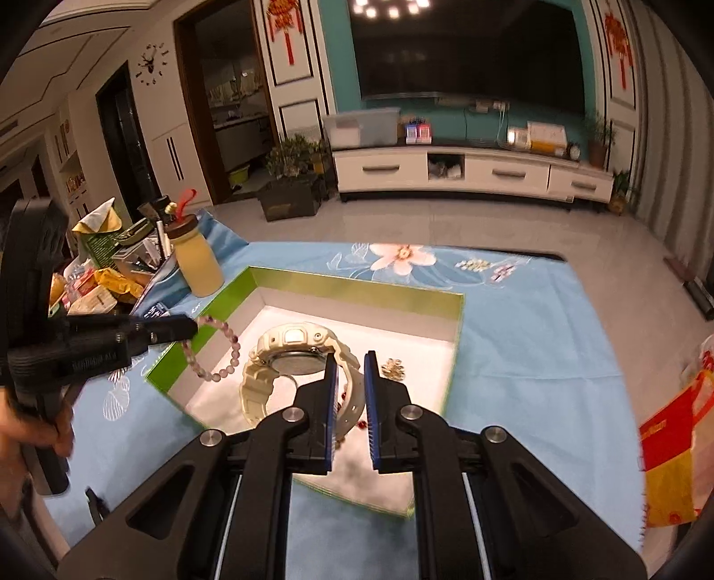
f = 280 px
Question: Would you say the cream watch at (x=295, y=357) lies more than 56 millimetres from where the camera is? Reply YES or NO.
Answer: YES

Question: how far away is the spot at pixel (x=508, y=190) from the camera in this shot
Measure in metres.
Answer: Approximately 1.486 metres.

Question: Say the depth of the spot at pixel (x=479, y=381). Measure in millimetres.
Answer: It's roughly 250 millimetres from the lens.

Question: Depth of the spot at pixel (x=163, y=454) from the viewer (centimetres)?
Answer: Close to 21.2 centimetres.

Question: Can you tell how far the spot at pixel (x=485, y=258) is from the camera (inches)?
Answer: That's 16.2 inches.

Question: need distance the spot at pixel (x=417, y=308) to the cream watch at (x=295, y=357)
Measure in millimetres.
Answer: I'd say 180 millimetres.

